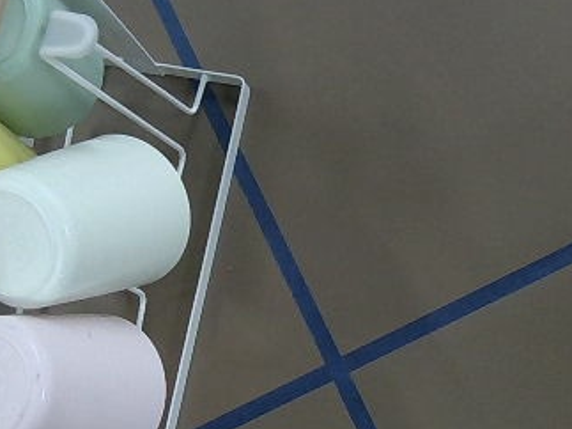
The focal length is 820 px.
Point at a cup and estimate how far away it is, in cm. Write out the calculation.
Pixel: (85, 220)
Edge pixels: (54, 153), (94, 295)
Apparent size = √((94 - 54)² + (295 - 153)²) = 148 px
Real size ≈ 6.2 cm
Distance from the camera = focal length · real size / apparent size = 820 · 6.2 / 148 = 34.4 cm
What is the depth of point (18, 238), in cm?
32.9
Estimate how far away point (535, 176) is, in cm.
45.3
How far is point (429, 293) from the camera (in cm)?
45.4
